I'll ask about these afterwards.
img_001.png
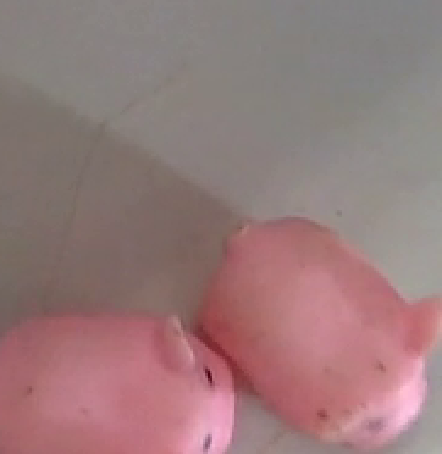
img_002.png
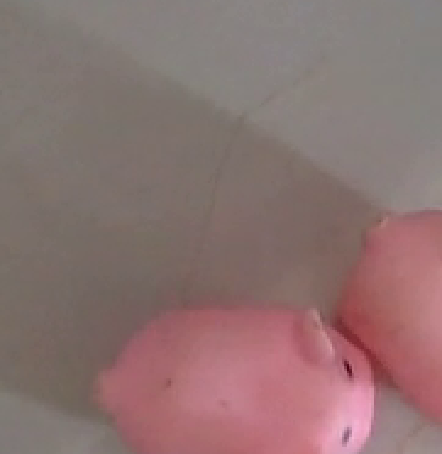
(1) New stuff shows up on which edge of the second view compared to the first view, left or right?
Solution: left
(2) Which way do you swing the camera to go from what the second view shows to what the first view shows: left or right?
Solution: right
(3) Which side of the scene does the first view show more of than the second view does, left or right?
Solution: right
